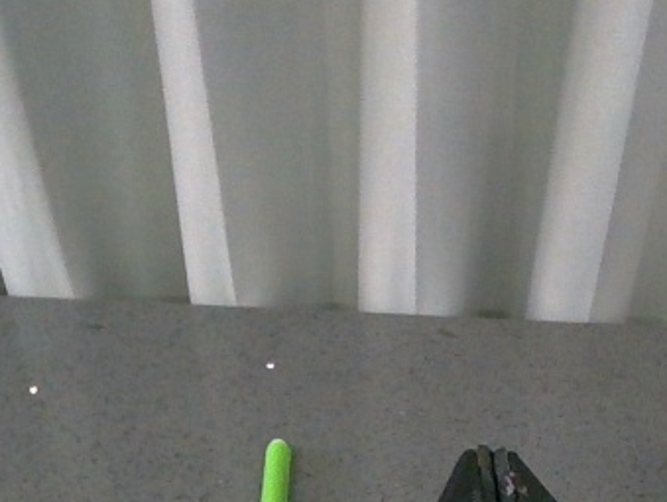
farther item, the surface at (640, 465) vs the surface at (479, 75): the surface at (479, 75)
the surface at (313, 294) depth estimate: 72 centimetres
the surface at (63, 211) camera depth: 66 centimetres
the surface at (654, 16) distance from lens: 52 centimetres
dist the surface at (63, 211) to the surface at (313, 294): 22 centimetres
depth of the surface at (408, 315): 66 centimetres
